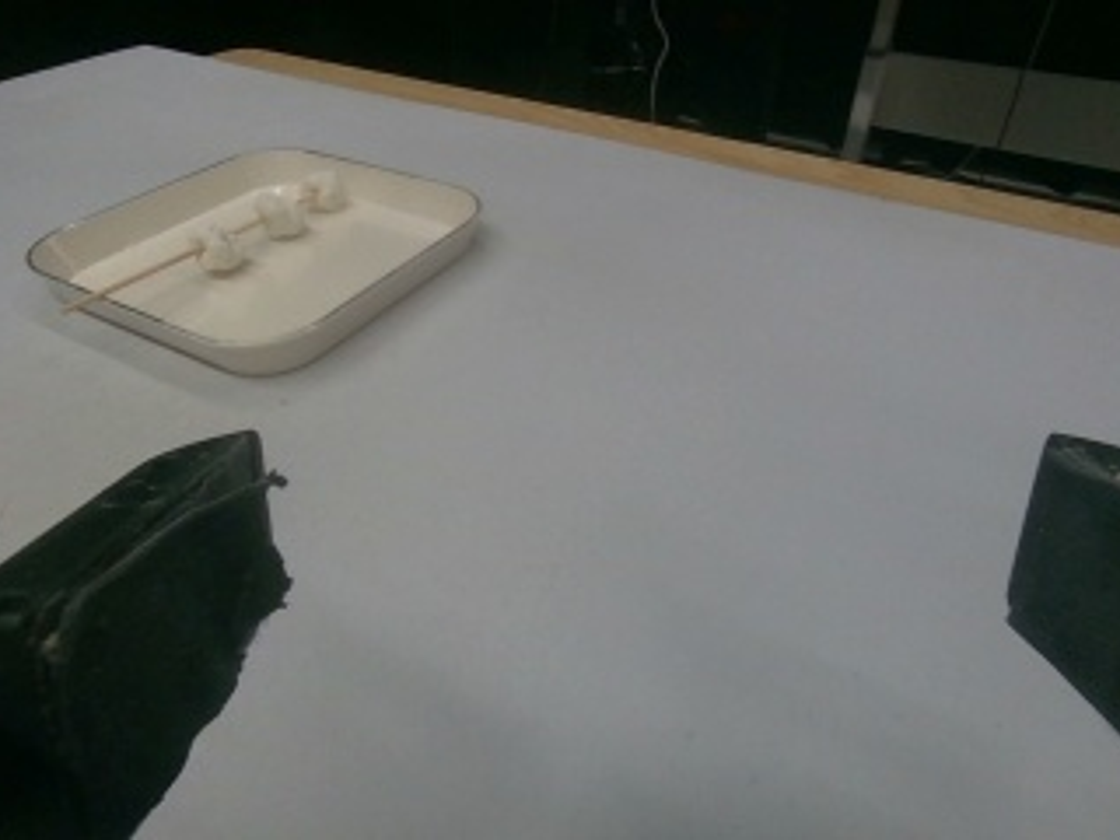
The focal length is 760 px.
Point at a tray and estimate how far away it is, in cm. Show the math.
Location: (260, 316)
Edges: (115, 324), (448, 185)
Span in pixels = sqrt((448 - 115)^2 + (324 - 185)^2) = 361 px
Real span ≈ 15.7 cm
Distance from the camera = focal length * real span / span in pixels = 760 * 15.7 / 361 = 33.1 cm
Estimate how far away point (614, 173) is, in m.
0.421
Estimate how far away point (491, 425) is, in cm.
25.4
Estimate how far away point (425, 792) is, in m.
0.161
